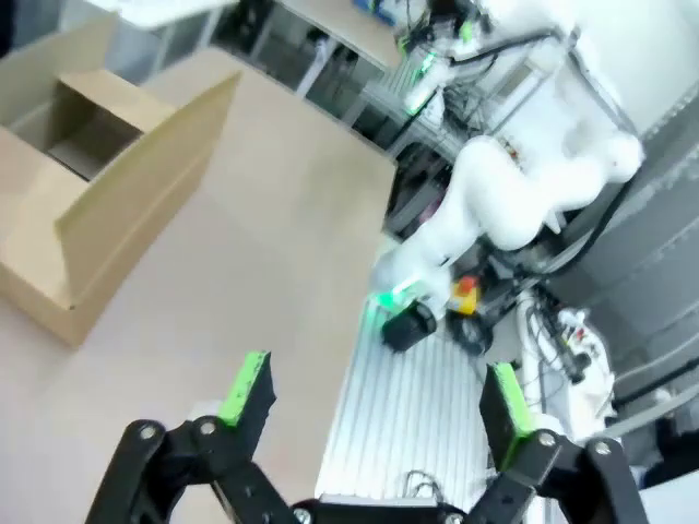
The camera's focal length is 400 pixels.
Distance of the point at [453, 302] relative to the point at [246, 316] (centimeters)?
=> 59.4
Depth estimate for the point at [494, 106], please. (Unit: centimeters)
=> 228.5
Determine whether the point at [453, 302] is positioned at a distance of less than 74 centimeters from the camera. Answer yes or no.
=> No.
